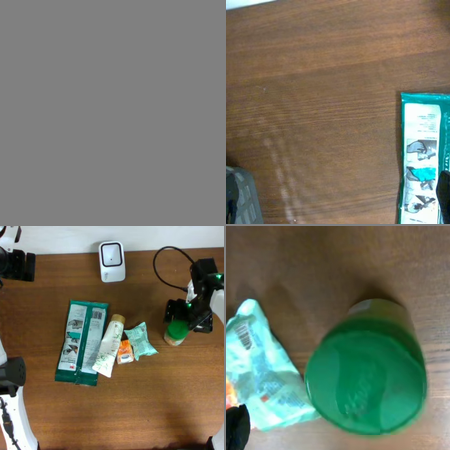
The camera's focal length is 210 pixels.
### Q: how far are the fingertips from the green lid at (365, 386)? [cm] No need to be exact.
2 centimeters

